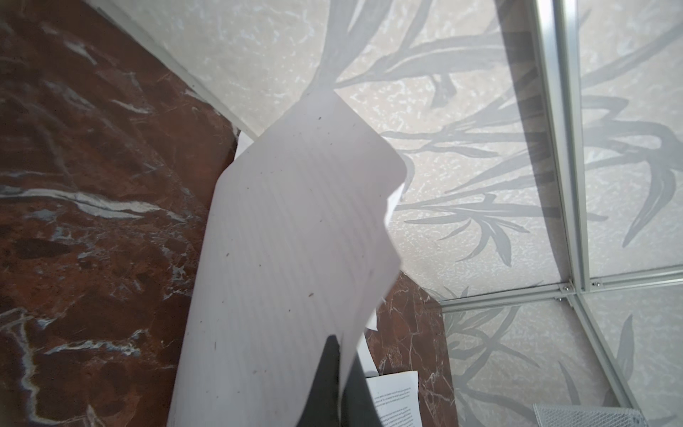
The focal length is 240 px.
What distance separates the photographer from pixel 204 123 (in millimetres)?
325

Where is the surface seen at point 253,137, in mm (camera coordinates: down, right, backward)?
(-115, -142, -392)

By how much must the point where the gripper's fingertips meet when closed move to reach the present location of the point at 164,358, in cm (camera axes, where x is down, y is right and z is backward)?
(7.3, -15.9, -12.2)

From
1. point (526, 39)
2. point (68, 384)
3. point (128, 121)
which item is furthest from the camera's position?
point (526, 39)

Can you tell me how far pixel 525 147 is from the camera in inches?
15.53

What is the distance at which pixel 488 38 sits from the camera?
29.1cm

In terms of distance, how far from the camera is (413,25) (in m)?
0.29

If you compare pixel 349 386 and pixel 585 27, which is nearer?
pixel 349 386

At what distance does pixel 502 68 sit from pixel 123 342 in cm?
49.5

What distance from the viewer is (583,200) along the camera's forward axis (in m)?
0.41

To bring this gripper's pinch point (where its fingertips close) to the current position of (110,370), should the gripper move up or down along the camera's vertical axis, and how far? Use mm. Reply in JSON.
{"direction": "down", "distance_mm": 66}

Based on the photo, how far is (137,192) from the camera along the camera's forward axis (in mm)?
240

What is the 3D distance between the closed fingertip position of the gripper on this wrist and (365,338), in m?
0.40

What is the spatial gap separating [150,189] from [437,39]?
0.37 m

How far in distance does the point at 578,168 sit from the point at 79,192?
609 mm

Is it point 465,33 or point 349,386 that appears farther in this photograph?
point 465,33

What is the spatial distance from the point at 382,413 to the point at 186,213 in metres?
0.44

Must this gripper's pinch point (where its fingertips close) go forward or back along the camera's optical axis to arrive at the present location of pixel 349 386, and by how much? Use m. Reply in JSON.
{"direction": "back", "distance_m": 0.027}

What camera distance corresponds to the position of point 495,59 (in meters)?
0.31

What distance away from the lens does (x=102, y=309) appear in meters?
0.20

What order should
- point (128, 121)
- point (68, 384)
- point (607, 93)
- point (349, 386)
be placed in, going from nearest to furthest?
point (349, 386), point (68, 384), point (128, 121), point (607, 93)

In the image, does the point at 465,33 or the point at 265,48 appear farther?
the point at 265,48

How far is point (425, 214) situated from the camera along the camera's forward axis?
543mm

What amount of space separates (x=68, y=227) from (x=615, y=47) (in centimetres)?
59.0

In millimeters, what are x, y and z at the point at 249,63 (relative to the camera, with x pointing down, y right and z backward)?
(-196, -127, -337)

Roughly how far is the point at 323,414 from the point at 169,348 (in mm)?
235

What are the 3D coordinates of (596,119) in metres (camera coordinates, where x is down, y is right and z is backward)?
(-0.127, 0.374, -0.348)
